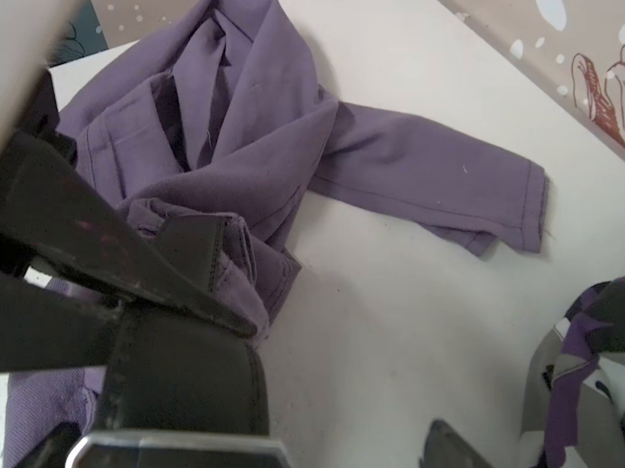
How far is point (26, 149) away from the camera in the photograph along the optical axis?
0.262 ft

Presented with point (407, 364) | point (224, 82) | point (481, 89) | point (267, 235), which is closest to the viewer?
point (407, 364)

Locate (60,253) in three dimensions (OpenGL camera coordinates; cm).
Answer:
(-5.8, -0.4, -8.3)

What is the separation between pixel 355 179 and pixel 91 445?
354 millimetres

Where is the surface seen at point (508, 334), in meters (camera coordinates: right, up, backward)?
(0.152, -0.074, -0.353)

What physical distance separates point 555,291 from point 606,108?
0.243 metres

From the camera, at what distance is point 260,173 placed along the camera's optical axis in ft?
1.136

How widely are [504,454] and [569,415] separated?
2.18 inches

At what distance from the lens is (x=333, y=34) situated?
1.711 feet

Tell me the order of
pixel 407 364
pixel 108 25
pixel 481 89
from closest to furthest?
pixel 407 364
pixel 481 89
pixel 108 25

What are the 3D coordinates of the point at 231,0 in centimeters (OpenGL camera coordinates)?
(-9.3, 24.5, -42.8)

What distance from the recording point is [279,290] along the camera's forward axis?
1.049 feet

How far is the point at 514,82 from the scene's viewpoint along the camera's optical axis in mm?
497

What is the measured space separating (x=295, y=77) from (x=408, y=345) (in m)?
0.264

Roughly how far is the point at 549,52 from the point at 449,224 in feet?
0.946

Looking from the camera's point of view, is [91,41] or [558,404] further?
[91,41]

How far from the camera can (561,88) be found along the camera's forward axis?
0.527 metres

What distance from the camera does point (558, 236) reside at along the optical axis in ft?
1.322

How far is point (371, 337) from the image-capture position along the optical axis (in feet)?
1.111

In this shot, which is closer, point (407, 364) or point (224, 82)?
point (407, 364)

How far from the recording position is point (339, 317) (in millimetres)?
344

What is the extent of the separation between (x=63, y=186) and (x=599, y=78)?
56.7cm
